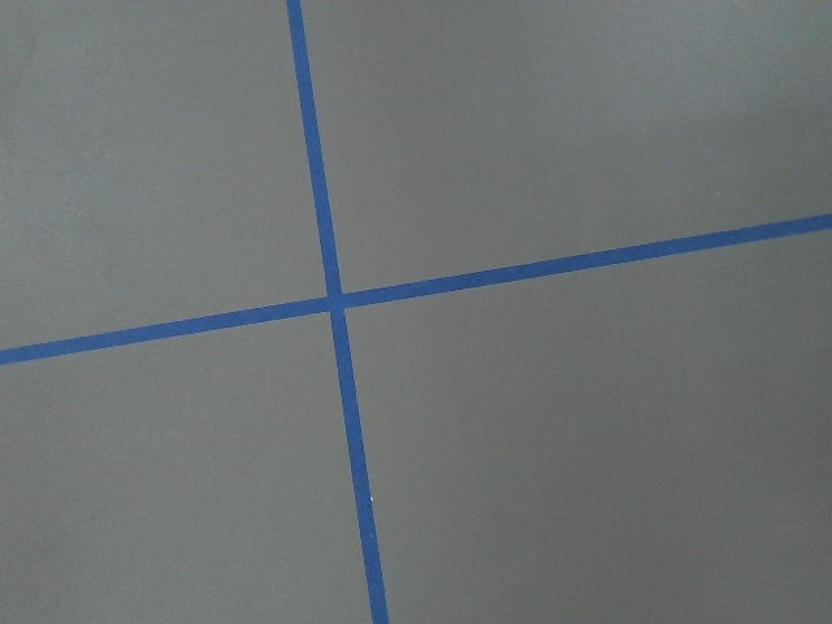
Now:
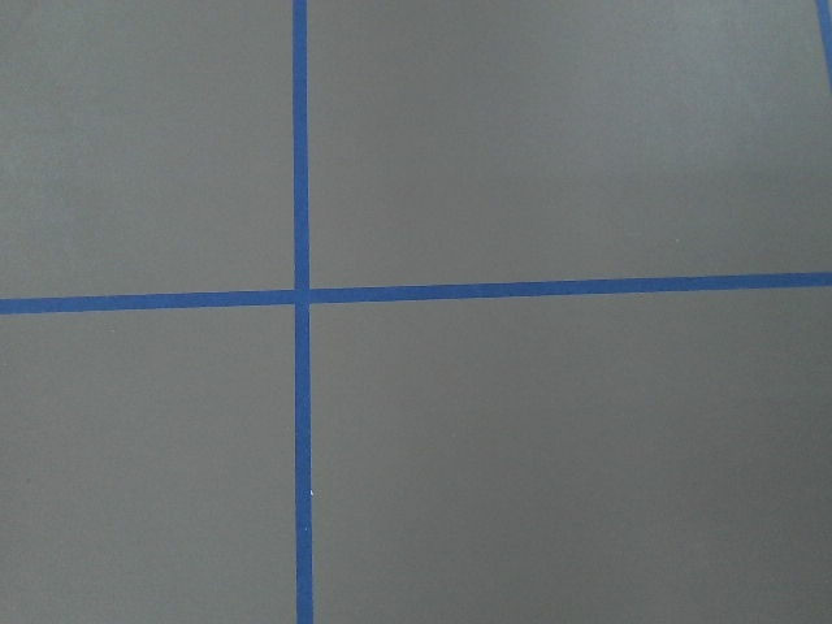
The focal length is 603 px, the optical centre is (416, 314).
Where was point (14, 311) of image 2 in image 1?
[58, 353]
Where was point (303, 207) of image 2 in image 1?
[325, 212]
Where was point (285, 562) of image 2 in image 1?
[354, 571]
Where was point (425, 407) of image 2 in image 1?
[475, 399]
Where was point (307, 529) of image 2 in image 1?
[372, 536]
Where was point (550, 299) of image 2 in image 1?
[591, 272]
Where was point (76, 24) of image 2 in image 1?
[77, 59]
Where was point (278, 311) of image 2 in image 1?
[314, 320]
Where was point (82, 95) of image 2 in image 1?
[93, 130]
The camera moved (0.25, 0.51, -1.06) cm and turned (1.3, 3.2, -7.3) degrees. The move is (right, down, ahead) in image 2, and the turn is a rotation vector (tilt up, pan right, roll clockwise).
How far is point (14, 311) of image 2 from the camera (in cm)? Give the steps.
Match in image 1: (58, 353)
Lens distortion: small
Corrected for the turn = (58, 353) rotated by (-1.3, -3.2, 7.3) degrees = (8, 319)
Shift in y = 319 - 311 = 8 px, too small to triangulate
Depth ≈ 40.7 cm
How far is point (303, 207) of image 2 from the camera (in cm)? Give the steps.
Match in image 1: (325, 212)
Lens distortion: small
Corrected for the turn = (325, 212) rotated by (-1.3, -3.2, 7.3) degrees = (304, 212)
Shift in y = 212 - 207 = 5 px, too small to triangulate
Depth ≈ 42.6 cm
